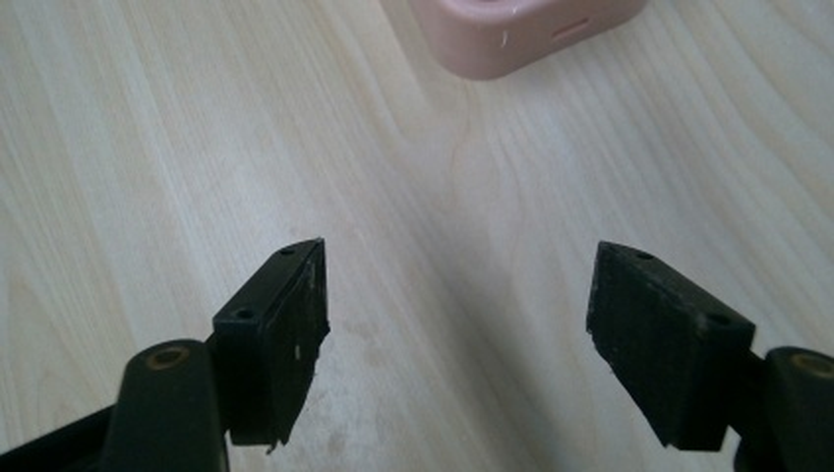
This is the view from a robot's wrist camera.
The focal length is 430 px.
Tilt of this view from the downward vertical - 7 deg
